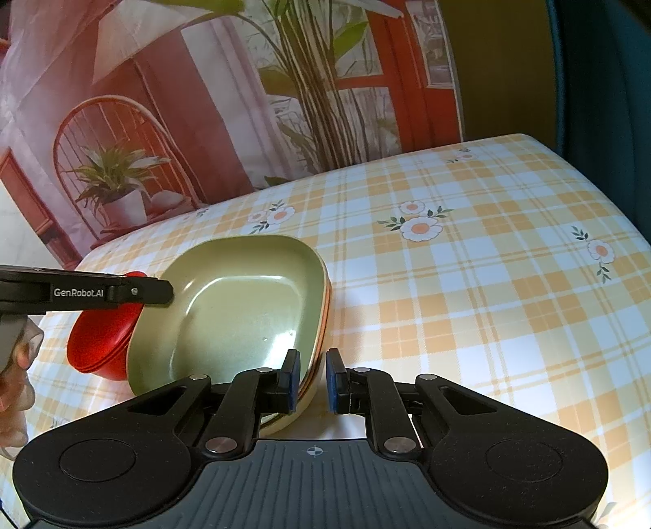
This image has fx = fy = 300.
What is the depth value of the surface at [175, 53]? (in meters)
0.357 meters
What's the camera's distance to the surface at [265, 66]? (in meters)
0.379 meters
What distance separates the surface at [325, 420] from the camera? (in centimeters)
17.2 centimeters
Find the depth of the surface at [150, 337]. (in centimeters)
19.4 centimeters
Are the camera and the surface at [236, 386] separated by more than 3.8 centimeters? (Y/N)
Y
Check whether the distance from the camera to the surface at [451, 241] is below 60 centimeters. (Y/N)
Y
